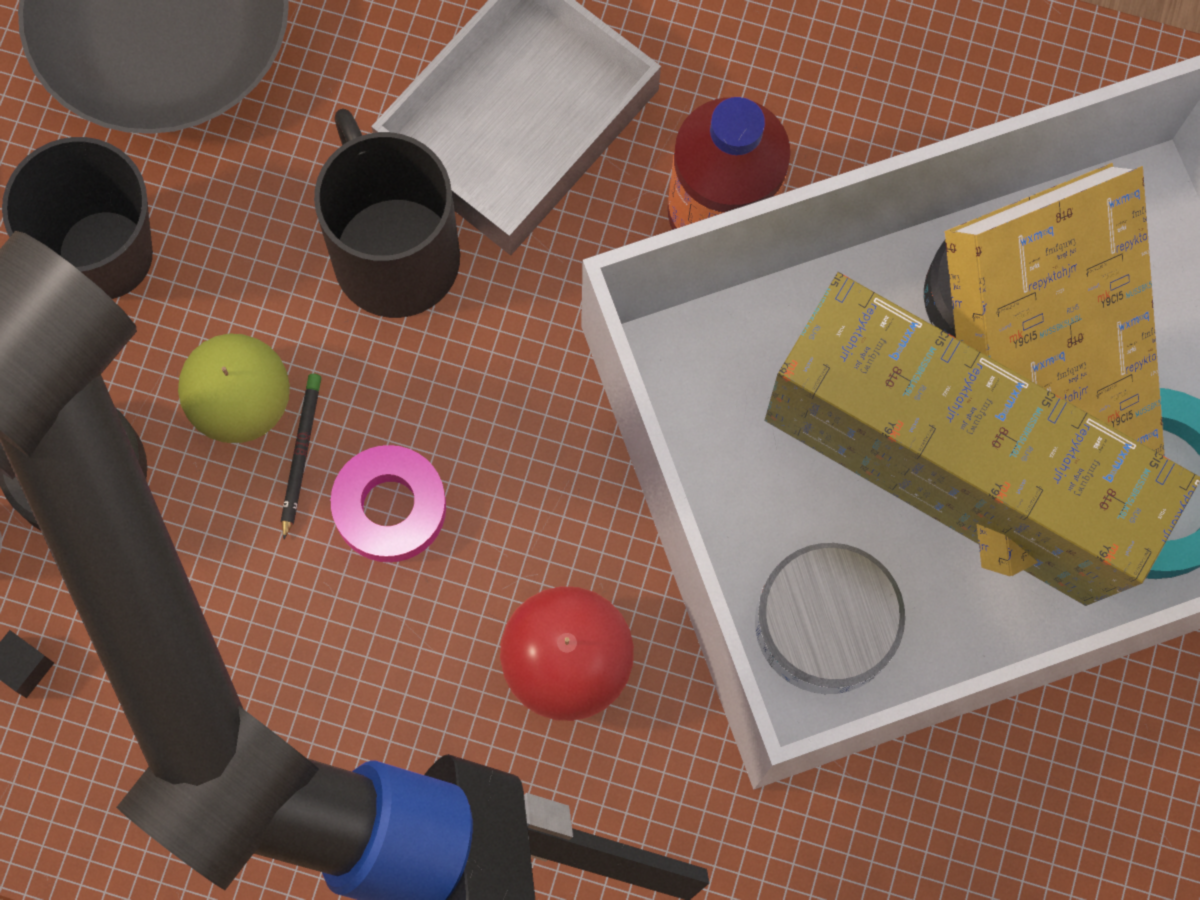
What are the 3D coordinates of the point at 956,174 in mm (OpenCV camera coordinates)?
(211, -163, 1288)

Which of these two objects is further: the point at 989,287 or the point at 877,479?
the point at 877,479

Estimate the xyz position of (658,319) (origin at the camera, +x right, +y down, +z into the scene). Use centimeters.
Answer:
(3.6, -8.0, 133.8)

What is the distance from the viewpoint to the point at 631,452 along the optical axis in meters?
1.30

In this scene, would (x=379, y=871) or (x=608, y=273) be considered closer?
(x=379, y=871)

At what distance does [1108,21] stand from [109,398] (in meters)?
0.76

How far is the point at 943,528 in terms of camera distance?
51.45 inches

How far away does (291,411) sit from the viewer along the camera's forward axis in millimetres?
1323

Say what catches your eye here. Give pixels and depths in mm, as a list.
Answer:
- can (829,618): 1256 mm
- pen (300,452): 1308 mm

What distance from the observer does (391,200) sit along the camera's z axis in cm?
135.5

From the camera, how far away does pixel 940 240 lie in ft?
4.44

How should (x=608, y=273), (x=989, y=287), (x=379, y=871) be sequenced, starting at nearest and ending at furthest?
1. (x=379, y=871)
2. (x=989, y=287)
3. (x=608, y=273)

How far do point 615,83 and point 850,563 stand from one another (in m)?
0.35

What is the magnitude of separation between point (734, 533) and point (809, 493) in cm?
5.2

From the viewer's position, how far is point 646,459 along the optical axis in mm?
1243

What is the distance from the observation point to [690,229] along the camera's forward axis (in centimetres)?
122.9

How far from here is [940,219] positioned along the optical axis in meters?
1.36

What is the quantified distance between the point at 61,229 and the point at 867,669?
55.7cm
